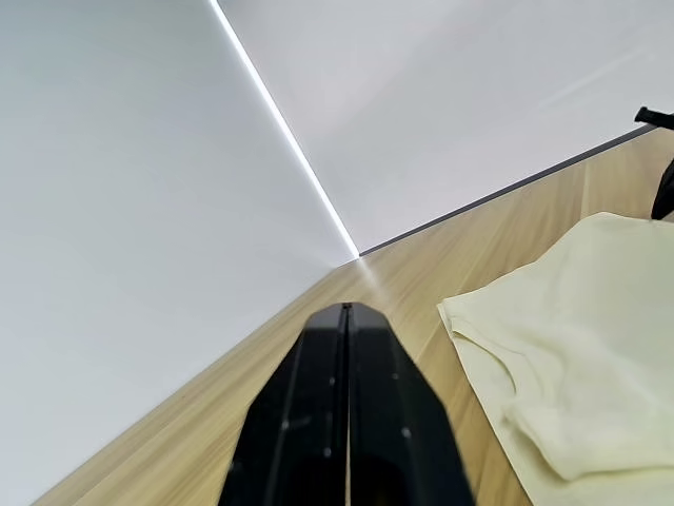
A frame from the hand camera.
Checking: how far is the surface at (462, 314) from my camera right now? (in centimeters)

32.7 cm.

How much farther into the scene does the surface at (228, 134) lie than the surface at (42, 264)? (in centimeters)

28.9 cm.

how far is it the white wall seen at (442, 105) to the surface at (42, 264)
(in centimeters)

79.6 cm.

What depth would a depth sensor at the camera report for the white wall seen at (442, 105)? (in centimeters)

69.0 cm.

In terms of distance from the camera, does the surface at (542, 116) exceed the surface at (315, 188)? Return a boolean.

False

Am I right that the surface at (427, 106) is closer to the camera than the surface at (473, 450), or not? Return a boolean.

False

